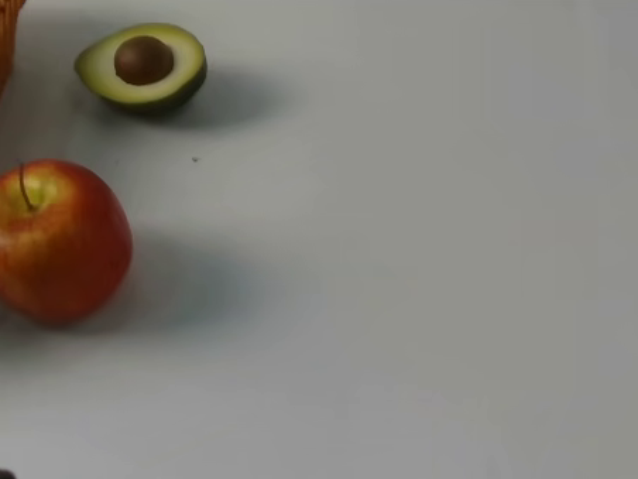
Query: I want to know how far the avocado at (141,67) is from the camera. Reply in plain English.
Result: About 54.0 centimeters from the camera.
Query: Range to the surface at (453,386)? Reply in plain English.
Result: Somewhere near 42.9 centimeters.
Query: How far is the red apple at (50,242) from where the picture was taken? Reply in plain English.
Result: Close to 41.4 centimeters.
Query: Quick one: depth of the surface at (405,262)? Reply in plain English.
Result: It's roughly 48.2 centimeters from the lens.
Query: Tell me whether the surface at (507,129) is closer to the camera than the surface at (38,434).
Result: No.
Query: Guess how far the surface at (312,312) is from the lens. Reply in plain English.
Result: About 46.1 centimeters from the camera.
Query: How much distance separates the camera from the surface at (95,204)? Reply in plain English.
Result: About 43.2 centimeters.
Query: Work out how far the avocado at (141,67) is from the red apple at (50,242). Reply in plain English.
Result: It's about 16.7 centimeters.
